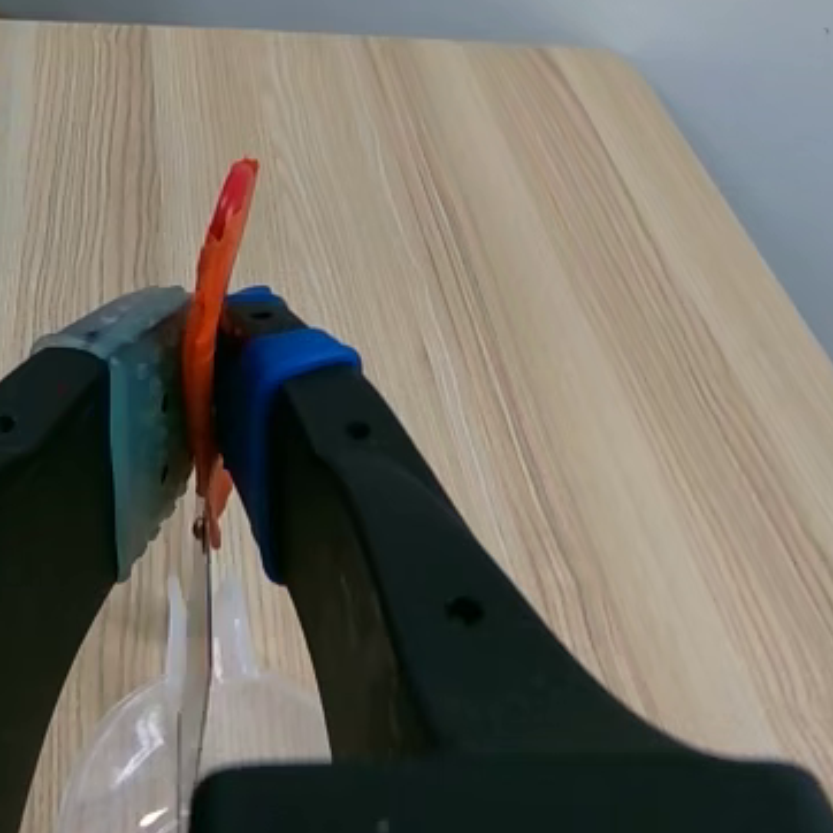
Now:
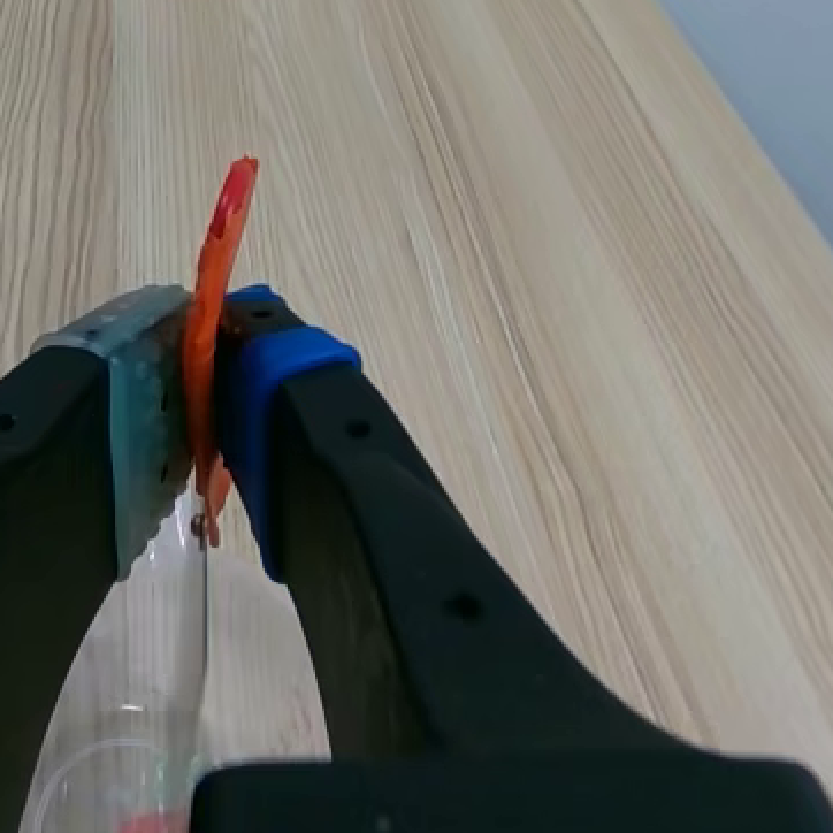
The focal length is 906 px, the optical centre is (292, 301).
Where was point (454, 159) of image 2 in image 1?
[464, 270]
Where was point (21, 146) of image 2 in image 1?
[87, 286]
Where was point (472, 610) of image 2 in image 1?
on the gripper
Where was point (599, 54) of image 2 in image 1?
[596, 150]
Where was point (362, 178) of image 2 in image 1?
[382, 294]
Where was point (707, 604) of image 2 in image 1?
[689, 677]
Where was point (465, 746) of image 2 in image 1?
on the gripper
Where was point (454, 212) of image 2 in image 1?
[465, 322]
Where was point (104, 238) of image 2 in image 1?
hidden
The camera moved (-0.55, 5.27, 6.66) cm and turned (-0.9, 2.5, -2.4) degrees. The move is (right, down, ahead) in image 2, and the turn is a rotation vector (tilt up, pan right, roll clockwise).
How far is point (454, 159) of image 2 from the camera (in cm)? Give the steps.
In image 1: (464, 270)
Lens distortion: small
With the camera's turn undone = (464, 270) rotated by (0.9, -2.5, 2.4) degrees = (425, 262)
Parallax in y = 262 − 159 = 103 px
Pixels from centre = 262 − 301 = -39 px
Depth = (focal length × move down − pixels from centre × move ahead) / parallax = (906 × 5.27 − (-39) × 6.66) / 103 = (4774.62 − (-259.74)) / 103 = 5034.36 / 103 = 48.9 cm
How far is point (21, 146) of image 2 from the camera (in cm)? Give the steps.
In image 1: (87, 286)
Lens distortion: small
With the camera's turn undone = (87, 286) rotated by (0.9, -2.5, 2.4) degrees = (46, 262)
Parallax in y = 262 − 146 = 116 px
Pixels from centre = 262 − 301 = -39 px
Depth = (focal length × move down − pixels from centre × move ahead) / parallax = (906 × 5.27 − (-39) × 6.66) / 116 = (4774.62 − (-259.74)) / 116 = 5034.36 / 116 = 43.4 cm
